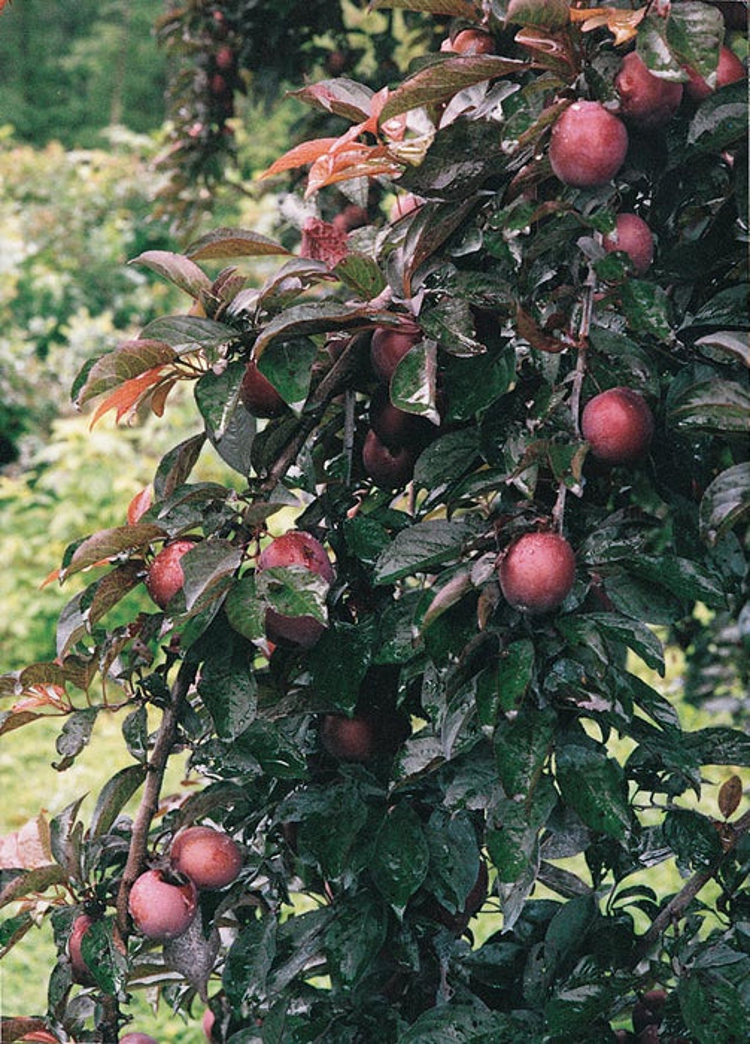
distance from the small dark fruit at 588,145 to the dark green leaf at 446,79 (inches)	3.5
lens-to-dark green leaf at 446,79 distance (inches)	39.4
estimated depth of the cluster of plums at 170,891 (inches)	42.1
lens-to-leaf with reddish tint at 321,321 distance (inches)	40.2
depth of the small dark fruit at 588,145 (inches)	38.2
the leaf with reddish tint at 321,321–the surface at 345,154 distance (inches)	4.3
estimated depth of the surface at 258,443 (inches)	43.7
